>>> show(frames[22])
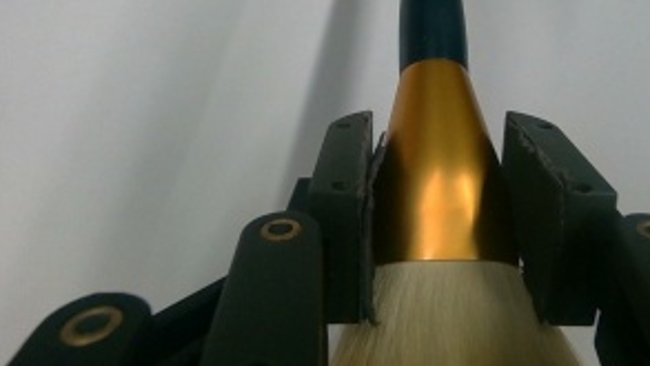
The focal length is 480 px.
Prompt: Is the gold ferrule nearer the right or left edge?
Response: Right

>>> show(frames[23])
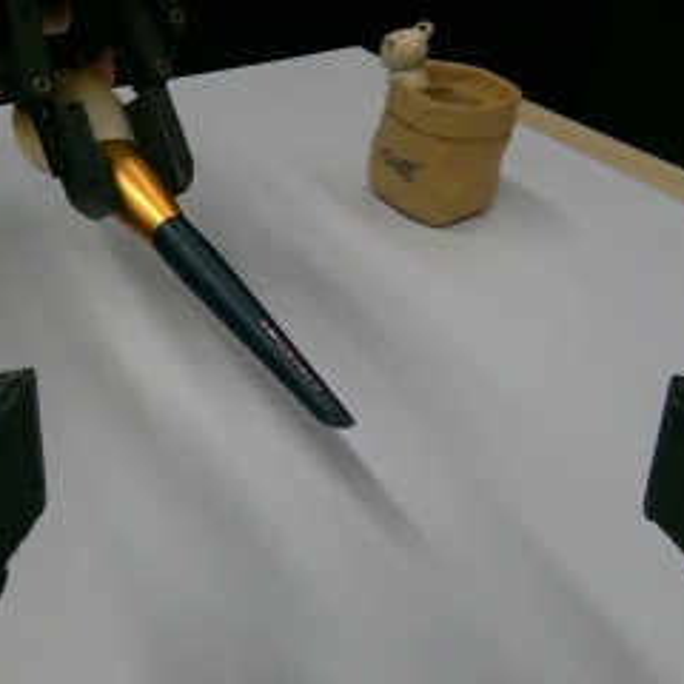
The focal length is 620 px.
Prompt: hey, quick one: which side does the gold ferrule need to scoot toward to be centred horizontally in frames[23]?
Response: Right

